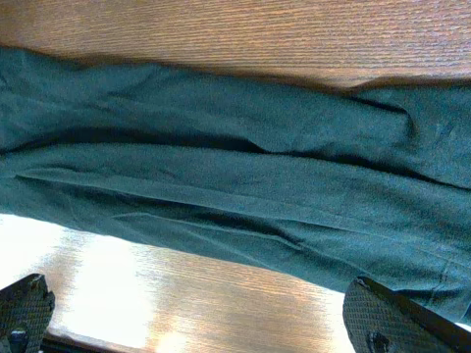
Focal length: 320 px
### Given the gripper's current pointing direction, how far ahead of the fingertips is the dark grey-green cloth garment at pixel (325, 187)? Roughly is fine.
6 inches

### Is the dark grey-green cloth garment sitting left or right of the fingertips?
Right

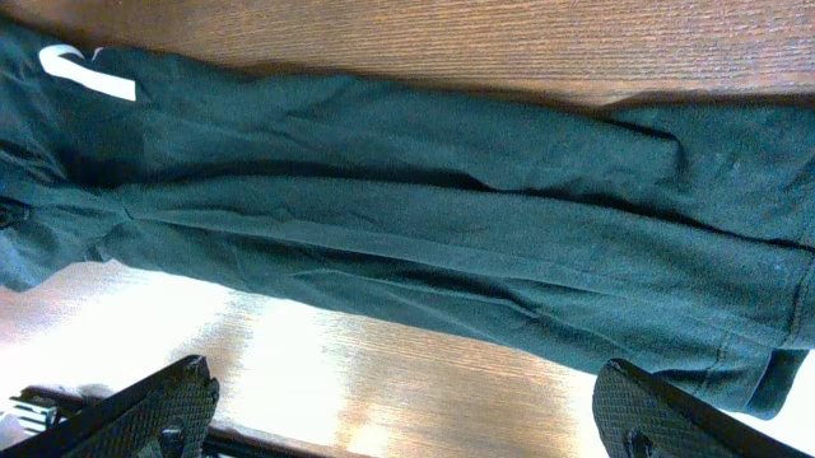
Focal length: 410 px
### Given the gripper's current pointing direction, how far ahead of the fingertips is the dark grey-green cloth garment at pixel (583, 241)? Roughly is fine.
6 inches

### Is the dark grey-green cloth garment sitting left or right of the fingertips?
Right

